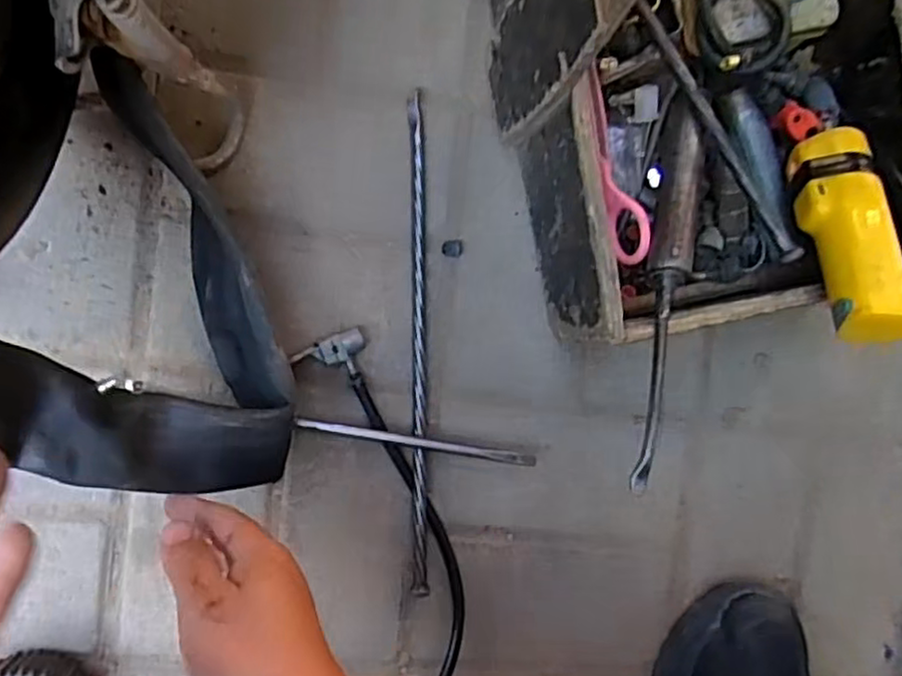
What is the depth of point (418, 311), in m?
0.475
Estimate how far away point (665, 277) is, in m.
0.402
